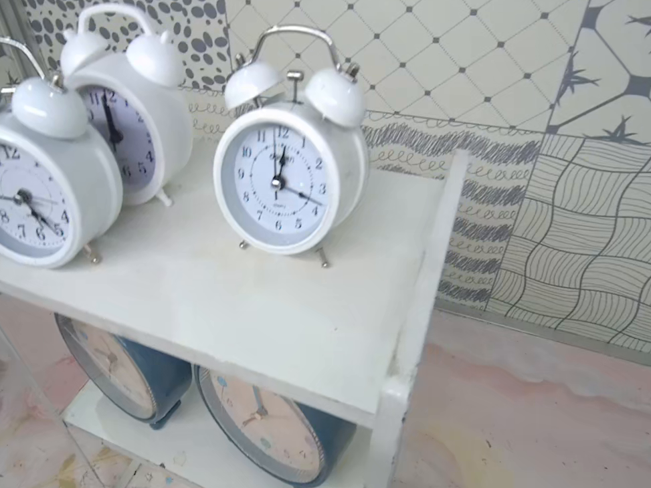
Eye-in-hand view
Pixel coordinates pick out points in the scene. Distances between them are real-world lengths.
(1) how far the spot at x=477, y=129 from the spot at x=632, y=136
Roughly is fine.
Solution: 157 mm
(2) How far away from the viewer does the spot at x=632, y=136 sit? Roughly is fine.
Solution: 546 mm
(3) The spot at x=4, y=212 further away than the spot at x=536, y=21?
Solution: nope
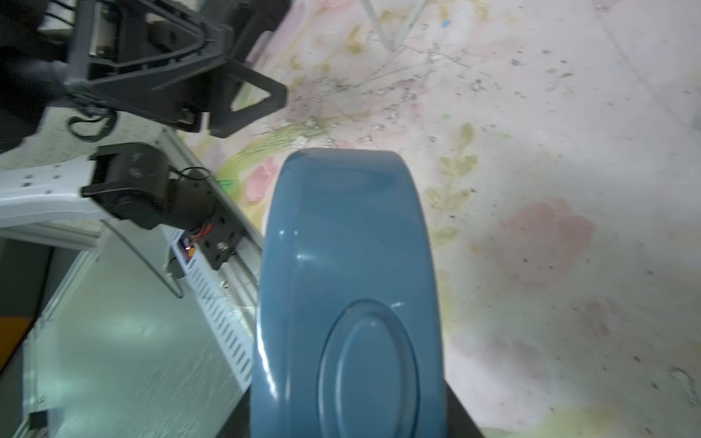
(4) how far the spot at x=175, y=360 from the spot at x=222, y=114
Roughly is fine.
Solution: 331 mm
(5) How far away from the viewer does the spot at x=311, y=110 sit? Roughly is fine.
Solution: 402 mm
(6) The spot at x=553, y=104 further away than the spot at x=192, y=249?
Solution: nope
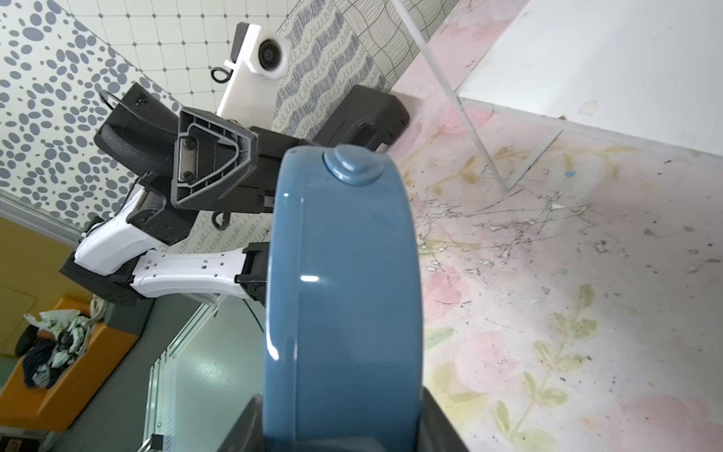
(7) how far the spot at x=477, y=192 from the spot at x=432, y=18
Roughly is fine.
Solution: 519 mm
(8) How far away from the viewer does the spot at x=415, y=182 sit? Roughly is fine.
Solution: 541 mm
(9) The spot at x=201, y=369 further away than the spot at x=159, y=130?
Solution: yep
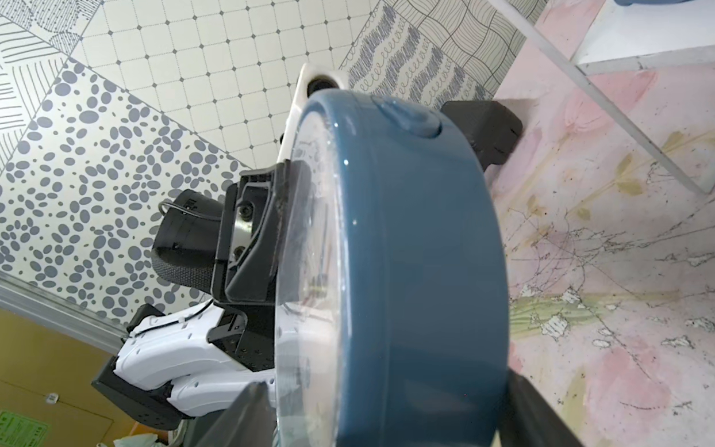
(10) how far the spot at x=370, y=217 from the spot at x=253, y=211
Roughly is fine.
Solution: 131 mm
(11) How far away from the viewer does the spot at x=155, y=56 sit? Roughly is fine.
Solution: 588 mm
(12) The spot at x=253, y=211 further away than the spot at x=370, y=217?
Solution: yep
